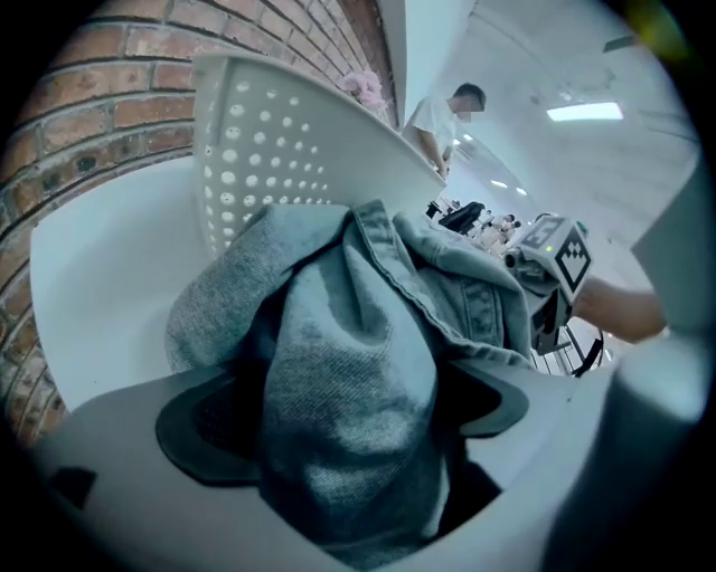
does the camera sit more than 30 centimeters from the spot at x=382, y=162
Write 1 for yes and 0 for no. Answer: 0
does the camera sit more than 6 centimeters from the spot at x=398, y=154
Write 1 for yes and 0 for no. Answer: 1
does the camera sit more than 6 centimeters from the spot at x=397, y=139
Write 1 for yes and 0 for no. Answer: 1
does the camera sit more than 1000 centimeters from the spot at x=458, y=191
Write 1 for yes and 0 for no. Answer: 0
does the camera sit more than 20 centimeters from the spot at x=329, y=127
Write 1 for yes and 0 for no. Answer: 0
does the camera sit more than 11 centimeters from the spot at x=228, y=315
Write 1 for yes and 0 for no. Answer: 0
